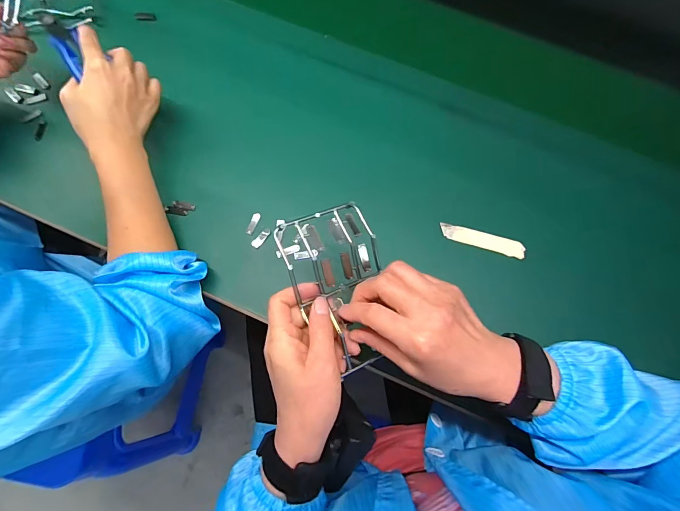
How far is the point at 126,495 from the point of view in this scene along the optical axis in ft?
3.575

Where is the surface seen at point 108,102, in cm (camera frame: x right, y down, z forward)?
(-23.5, -15.6, 36.8)

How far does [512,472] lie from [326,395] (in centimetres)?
16.4

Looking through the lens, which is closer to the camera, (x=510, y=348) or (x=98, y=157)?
(x=510, y=348)

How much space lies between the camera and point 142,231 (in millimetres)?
384

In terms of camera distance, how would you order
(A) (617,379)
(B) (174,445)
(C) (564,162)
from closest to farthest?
(A) (617,379) → (C) (564,162) → (B) (174,445)

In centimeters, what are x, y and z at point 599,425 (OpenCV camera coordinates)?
(19.7, 12.9, 27.6)

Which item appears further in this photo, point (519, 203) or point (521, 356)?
point (519, 203)

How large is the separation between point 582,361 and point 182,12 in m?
0.650

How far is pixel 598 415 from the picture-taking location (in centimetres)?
28.1

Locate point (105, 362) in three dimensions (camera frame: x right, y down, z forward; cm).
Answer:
(-19.9, 9.0, 30.6)

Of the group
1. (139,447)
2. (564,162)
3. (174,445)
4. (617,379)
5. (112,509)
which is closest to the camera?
(617,379)

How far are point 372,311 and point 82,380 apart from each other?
243mm

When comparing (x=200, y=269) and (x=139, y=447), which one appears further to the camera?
(x=139, y=447)

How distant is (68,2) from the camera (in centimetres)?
51.4

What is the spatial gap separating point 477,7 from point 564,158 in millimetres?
1433

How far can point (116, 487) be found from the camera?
3.588 ft

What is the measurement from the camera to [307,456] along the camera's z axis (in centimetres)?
27.9

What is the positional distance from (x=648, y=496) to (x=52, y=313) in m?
0.478

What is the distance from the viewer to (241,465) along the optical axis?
1.033 ft

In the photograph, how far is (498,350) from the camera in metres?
0.294

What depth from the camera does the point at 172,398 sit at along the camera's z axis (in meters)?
1.049

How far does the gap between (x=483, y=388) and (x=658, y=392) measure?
0.156m
